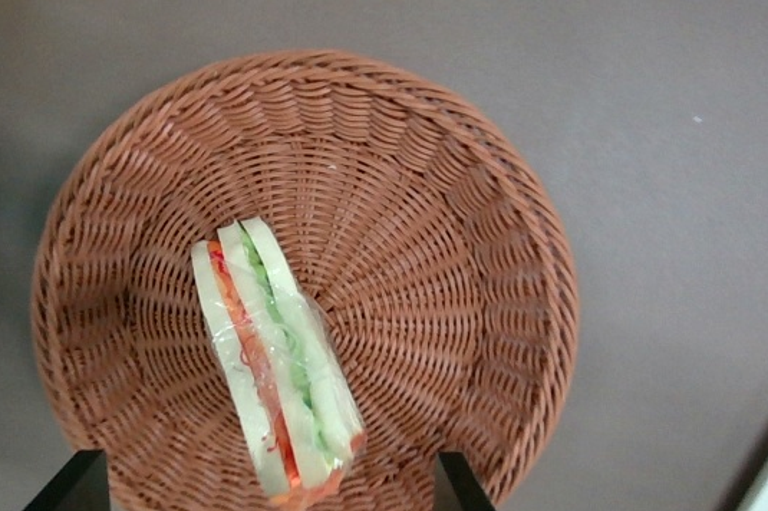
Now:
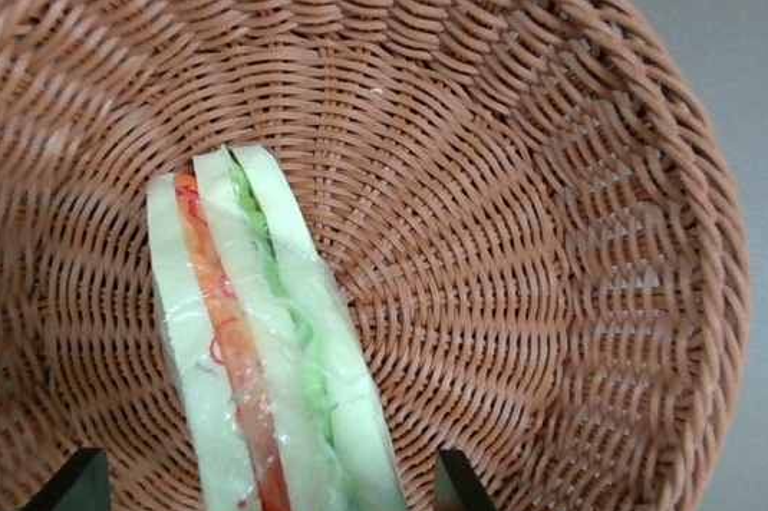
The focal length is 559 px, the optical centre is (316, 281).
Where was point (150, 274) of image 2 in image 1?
[199, 304]
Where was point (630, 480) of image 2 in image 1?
[519, 407]
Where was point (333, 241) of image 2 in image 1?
[314, 271]
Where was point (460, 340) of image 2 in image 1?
[405, 326]
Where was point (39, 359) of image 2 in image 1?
[136, 363]
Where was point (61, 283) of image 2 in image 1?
[143, 314]
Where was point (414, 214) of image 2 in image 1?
[365, 248]
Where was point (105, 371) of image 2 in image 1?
[178, 366]
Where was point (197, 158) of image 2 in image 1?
[220, 230]
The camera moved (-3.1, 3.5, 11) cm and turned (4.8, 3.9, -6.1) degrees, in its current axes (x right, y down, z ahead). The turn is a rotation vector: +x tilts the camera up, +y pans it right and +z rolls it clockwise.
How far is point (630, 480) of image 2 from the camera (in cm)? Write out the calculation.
Same point in image 1: (519, 407)
Lens distortion: small
Without the rotation = (519, 407) rotated by (-4.8, -3.9, 6.1) degrees = (464, 473)
Shift in x = 464 - 630 = -166 px
Pixels from centre = 464 - 316 = 148 px
Depth = (focal length * move right - pixels from centre * move ahead) / shift = (559 * (-3.1) - 148 * 11) / (-166) = (-1732.9 - 1628) / (-166) = -3360.9 / (-166) = 20.2 cm
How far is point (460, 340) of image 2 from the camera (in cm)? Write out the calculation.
Same point in image 1: (405, 326)
Lens distortion: small
Without the rotation = (405, 326) rotated by (-4.8, -3.9, 6.1) degrees = (359, 380)
Shift in x = 359 - 460 = -101 px
Pixels from centre = 359 - 316 = 43 px
Depth = (focal length * move right - pixels from centre * move ahead) / shift = (559 * (-3.1) - 43 * 11) / (-101) = (-1732.9 - 473) / (-101) = -2205.9 / (-101) = 21.8 cm
